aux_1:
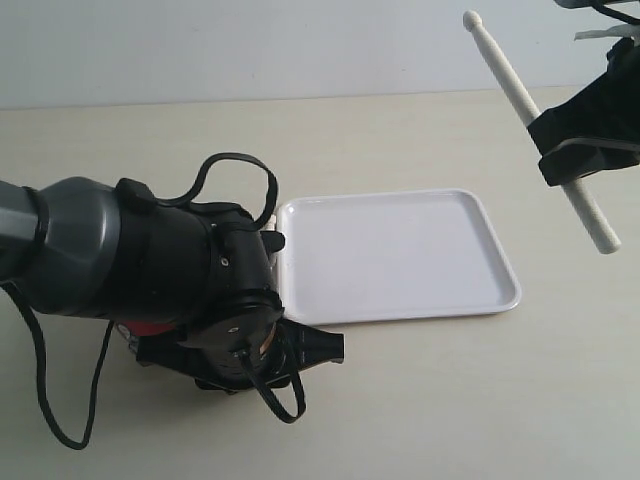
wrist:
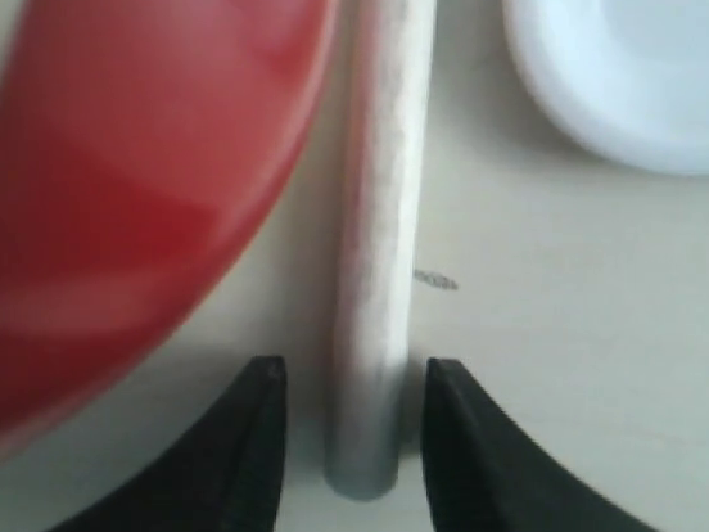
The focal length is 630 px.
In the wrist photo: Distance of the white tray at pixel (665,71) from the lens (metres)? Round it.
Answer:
0.11
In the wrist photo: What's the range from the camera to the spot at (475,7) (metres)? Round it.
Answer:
0.11
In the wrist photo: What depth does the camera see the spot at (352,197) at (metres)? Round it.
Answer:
0.12
